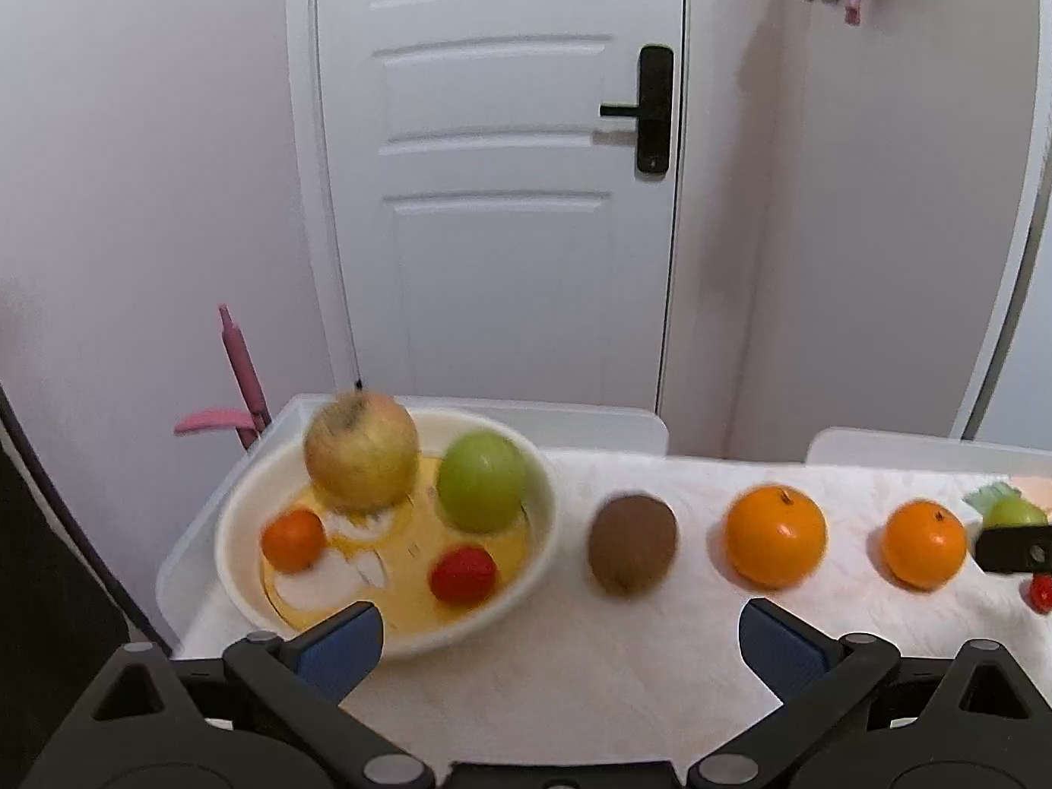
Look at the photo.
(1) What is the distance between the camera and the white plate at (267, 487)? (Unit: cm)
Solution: Approximately 33.2 centimeters.
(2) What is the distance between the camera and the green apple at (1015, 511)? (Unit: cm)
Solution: Approximately 29.2 centimeters.
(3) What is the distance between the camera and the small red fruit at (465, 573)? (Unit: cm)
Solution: Approximately 28.0 centimeters.
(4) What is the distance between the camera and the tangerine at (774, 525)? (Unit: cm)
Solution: Approximately 29.0 centimeters.
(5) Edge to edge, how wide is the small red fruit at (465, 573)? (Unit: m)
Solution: Around 0.034 meters, I'd say.
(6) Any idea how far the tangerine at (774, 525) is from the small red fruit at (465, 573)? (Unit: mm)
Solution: That's roughly 164 millimeters.
